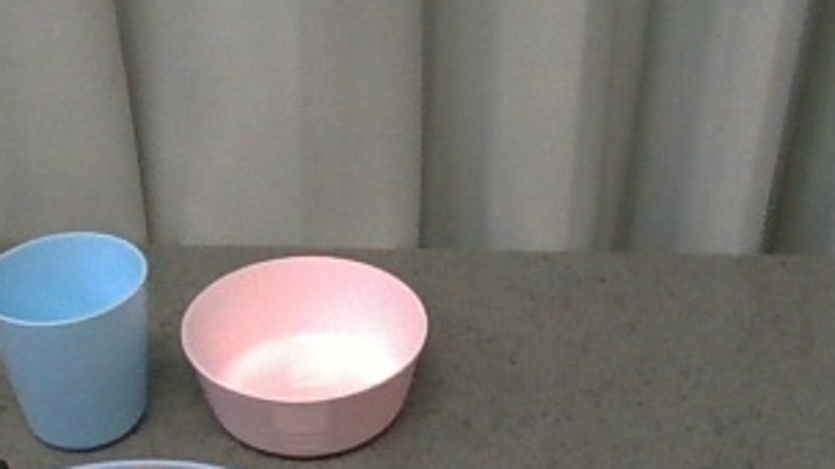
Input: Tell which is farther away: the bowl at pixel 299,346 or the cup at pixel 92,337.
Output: The bowl
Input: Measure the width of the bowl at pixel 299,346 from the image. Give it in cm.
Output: 11.2 centimetres
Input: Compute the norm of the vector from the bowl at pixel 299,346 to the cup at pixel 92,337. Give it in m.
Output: 0.132 metres
